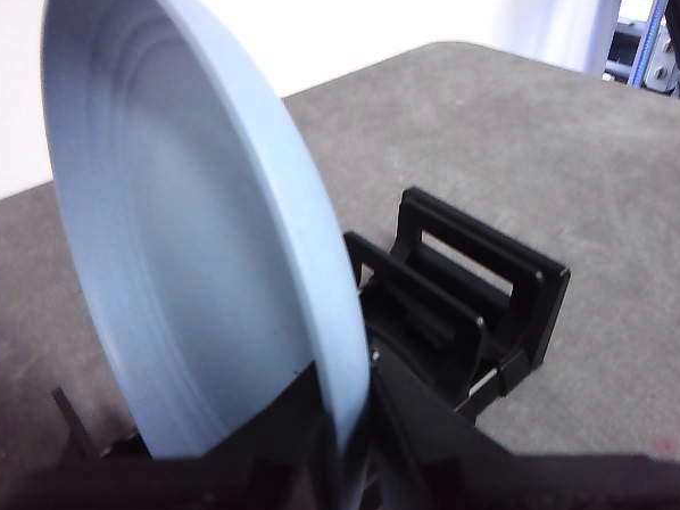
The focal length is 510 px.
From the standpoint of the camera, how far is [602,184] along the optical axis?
1.533ft

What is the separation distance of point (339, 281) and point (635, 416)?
26.5 centimetres

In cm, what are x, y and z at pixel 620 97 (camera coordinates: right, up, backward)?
(33.4, 18.8, -60.9)

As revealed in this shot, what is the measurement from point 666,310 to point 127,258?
33.9 cm

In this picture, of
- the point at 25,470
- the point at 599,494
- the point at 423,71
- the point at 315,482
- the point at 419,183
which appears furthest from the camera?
the point at 423,71

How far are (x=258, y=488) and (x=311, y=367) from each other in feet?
0.16

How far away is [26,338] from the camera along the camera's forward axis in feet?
1.16

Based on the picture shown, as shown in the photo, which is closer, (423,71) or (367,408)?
(367,408)

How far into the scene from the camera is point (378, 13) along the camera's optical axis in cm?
67.7

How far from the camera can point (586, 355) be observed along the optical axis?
12.65 inches

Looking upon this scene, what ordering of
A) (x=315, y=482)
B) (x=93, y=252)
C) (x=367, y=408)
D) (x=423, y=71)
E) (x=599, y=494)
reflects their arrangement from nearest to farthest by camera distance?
(x=599, y=494)
(x=315, y=482)
(x=367, y=408)
(x=93, y=252)
(x=423, y=71)

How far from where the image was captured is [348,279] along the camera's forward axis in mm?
101

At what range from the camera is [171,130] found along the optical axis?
0.17 metres

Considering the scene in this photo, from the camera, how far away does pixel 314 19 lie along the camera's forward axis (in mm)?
617

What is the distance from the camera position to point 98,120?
18.7 cm

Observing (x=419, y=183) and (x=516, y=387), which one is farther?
(x=419, y=183)

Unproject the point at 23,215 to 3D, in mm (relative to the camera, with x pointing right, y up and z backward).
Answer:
(-277, 34, -462)

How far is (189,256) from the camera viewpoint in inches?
7.38

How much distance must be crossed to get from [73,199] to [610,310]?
12.92 inches

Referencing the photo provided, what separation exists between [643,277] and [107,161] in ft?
1.18

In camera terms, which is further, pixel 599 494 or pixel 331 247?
pixel 331 247

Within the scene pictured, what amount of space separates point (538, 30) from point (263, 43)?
2.040ft

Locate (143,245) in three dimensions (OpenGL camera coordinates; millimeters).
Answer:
(-77, 4, -206)
